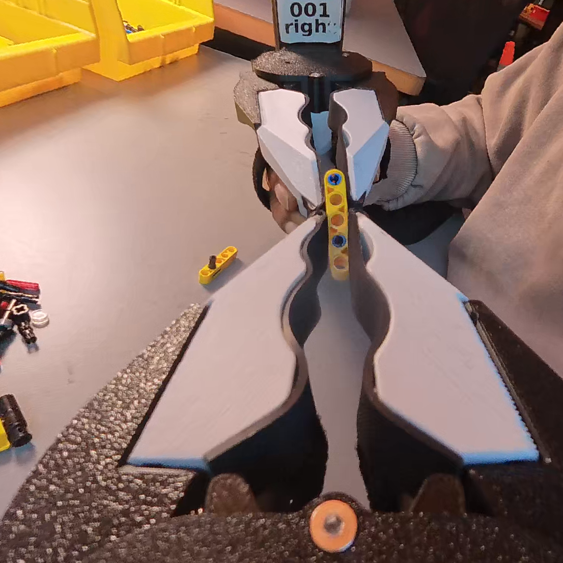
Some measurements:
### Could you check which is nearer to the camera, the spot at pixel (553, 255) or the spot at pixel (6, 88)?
the spot at pixel (553, 255)

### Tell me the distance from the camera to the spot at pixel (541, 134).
approx. 26.9 centimeters

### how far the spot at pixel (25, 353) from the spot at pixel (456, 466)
approx. 23.5 centimeters

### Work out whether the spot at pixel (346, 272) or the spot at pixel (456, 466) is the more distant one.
the spot at pixel (346, 272)

